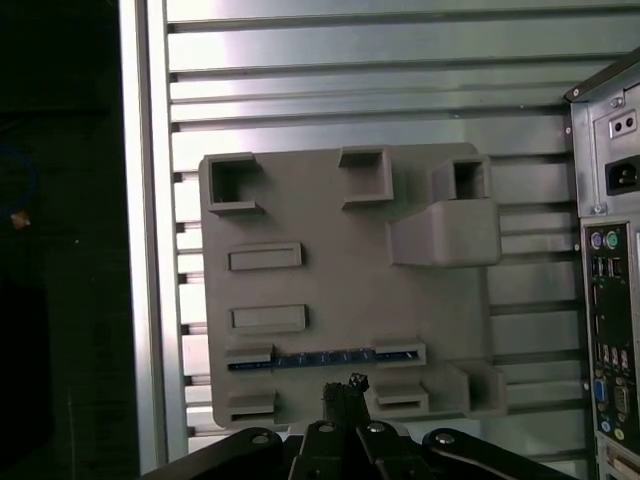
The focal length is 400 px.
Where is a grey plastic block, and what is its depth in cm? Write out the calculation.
Position in the image: (263, 255)
Endpoints: (228, 258), (301, 254)
Span in pixels = √((301 − 228)² + (258 − 254)²) = 73 px
True span ≈ 5.4 cm
Distance = focal length × true span / span in pixels = 400 × 5.4 / 73 = 29.6 cm
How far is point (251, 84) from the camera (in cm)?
31.4
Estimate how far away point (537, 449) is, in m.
0.312
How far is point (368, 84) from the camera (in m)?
0.316
